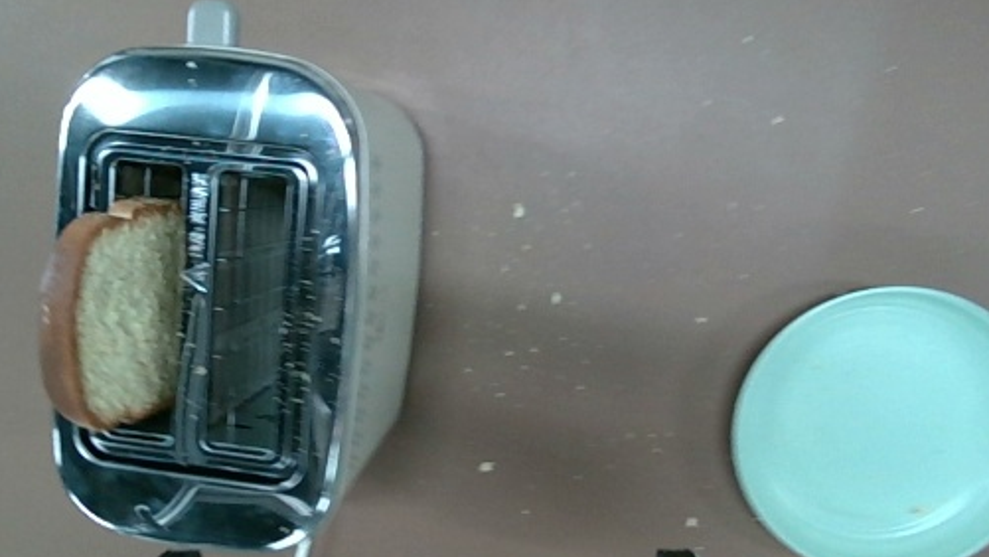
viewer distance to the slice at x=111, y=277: 344 millimetres
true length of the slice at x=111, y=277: 106 millimetres
